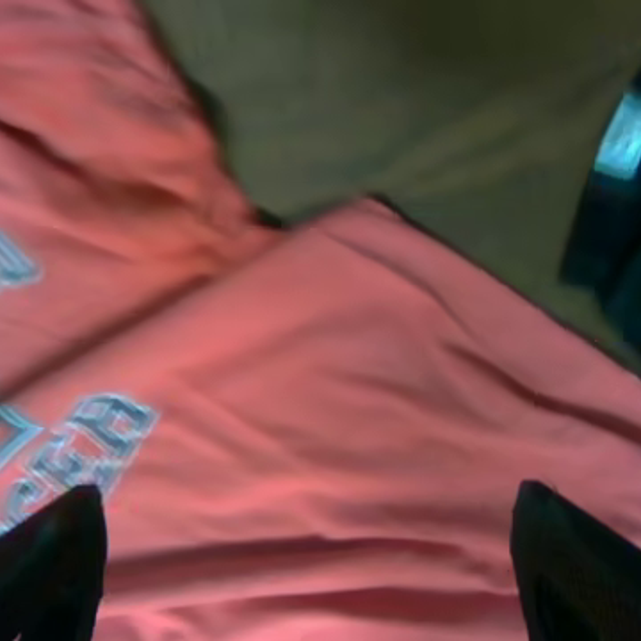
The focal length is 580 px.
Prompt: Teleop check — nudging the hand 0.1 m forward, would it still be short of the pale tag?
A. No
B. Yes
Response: B.

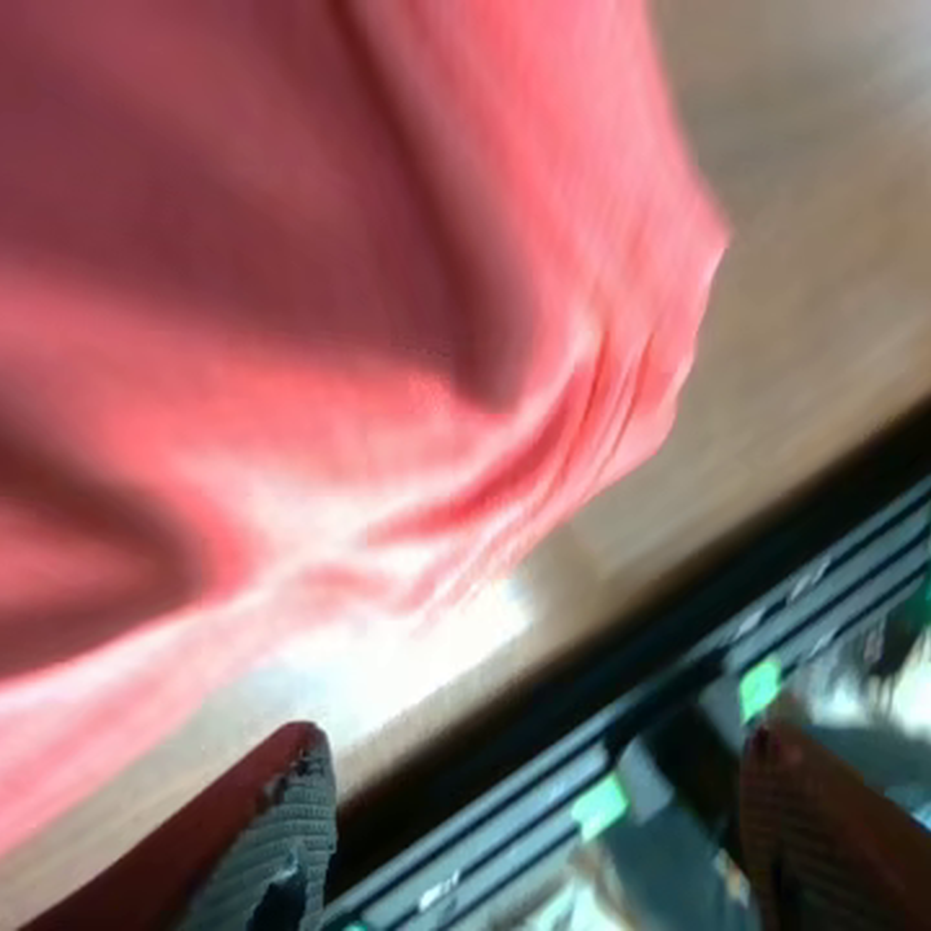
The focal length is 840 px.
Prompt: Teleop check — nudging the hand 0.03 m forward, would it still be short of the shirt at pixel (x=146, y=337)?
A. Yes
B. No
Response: A.

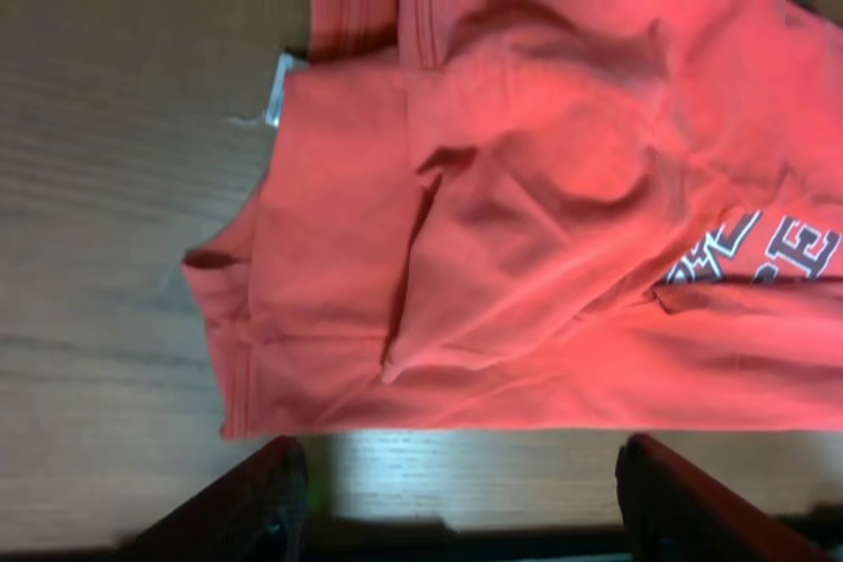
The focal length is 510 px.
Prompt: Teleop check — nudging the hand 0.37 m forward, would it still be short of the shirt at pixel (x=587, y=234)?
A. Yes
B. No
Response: B.

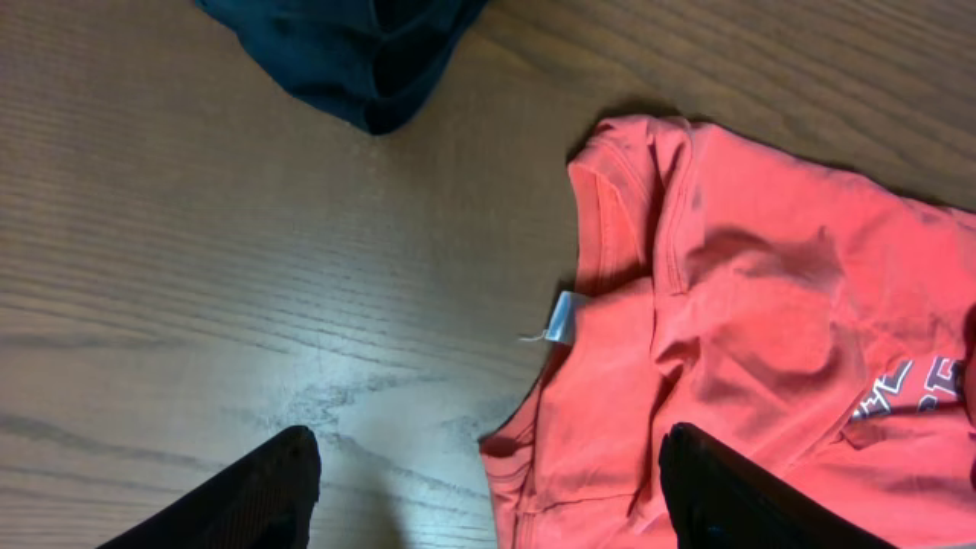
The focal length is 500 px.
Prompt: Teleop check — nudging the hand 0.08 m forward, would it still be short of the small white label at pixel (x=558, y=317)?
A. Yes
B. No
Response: A.

